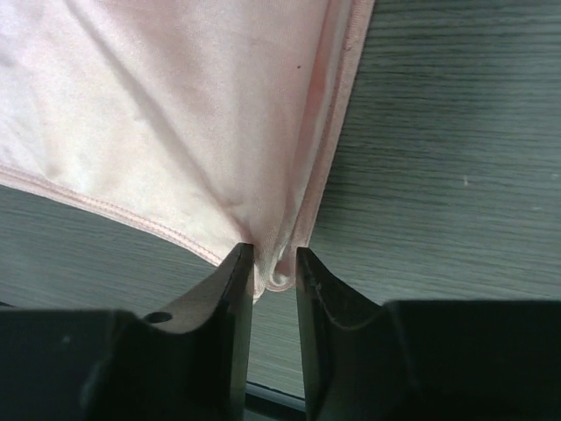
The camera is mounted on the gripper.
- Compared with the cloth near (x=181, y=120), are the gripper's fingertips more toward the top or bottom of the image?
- bottom
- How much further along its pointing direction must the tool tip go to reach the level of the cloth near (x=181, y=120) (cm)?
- 4.3cm
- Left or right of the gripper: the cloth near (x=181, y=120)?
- left
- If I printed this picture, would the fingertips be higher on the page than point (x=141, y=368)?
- yes
